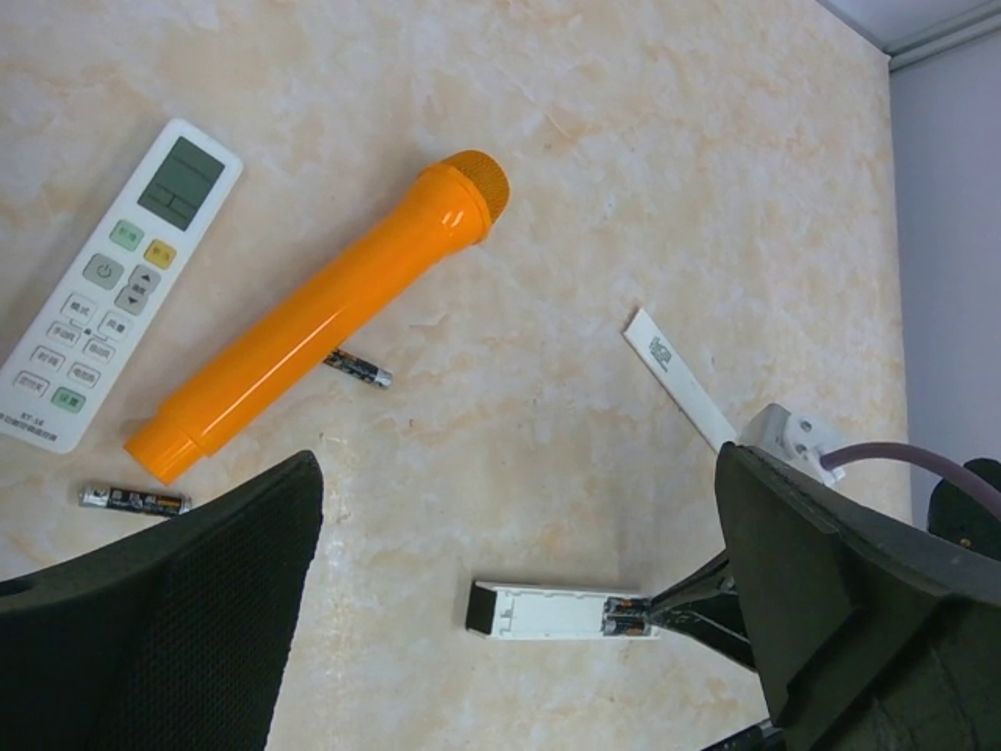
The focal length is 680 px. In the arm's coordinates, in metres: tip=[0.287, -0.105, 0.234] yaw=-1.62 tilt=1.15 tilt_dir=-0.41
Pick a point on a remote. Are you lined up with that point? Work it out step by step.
Remote: at (41, 399)
Spot straight below the gripper: (239, 470)
Offset right in the picture ≈ -0.081 m
Offset up in the picture ≈ 0.026 m
Picture right, in the arm's axes = (cos(yaw), sin(yaw)) = (cos(-1.62), sin(-1.62)) = (-0.049, -0.999)
Picture up, in the arm's axes = (-sin(yaw), cos(yaw)) = (0.999, -0.049)
Move = offset right × picture right + offset up × picture up = -0.081 × (-0.049, -0.999) + 0.026 × (0.999, -0.049) = (0.030, 0.080) m
New position = tip + move = (0.287, -0.105) + (0.030, 0.080) = (0.317, -0.025) m
Length of the move = √(0.030² + 0.080²) = 0.085 m
Lined up (within 0.02 m)? 0.085 ≥ 0.02, so no
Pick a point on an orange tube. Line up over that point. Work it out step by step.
Orange tube: at (441, 219)
Spot straight below the gripper: (239, 470)
Offset right in the picture ≈ 0.080 m
Offset up in the picture ≈ 0.130 m
Picture right, in the arm's axes = (cos(yaw), sin(yaw)) = (cos(-1.62), sin(-1.62)) = (-0.049, -0.999)
Picture up, in the arm's axes = (-sin(yaw), cos(yaw)) = (0.999, -0.049)
Move = offset right × picture right + offset up × picture up = 0.080 × (-0.049, -0.999) + 0.130 × (0.999, -0.049) = (0.126, -0.086) m
New position = tip + move = (0.287, -0.105) + (0.126, -0.086) = (0.413, -0.191) m
Length of the move = √(0.126² + (-0.086)²) = 0.153 m
Lined up already (within 0.02 m)? 0.153 ≥ 0.02, so no
